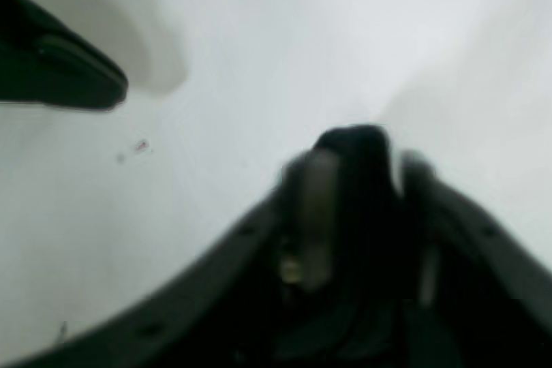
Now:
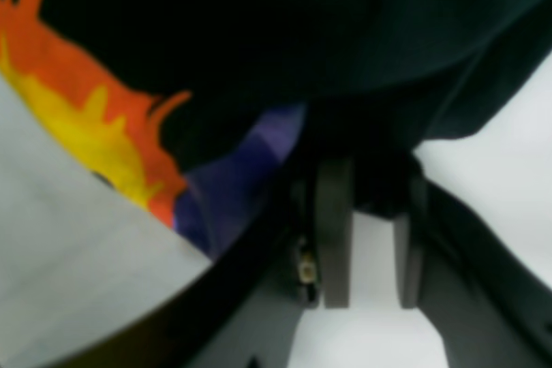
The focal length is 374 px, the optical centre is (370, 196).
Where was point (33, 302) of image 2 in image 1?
out of view
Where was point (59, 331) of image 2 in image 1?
out of view
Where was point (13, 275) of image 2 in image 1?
out of view
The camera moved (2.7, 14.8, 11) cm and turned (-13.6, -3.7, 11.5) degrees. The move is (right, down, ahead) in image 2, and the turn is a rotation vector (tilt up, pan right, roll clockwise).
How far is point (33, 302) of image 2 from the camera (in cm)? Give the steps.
Same point in image 1: out of view, so can't triangulate
Depth ≈ 16.9 cm
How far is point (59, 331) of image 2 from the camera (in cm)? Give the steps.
Same point in image 1: out of view, so can't triangulate
Depth ≈ 16.9 cm
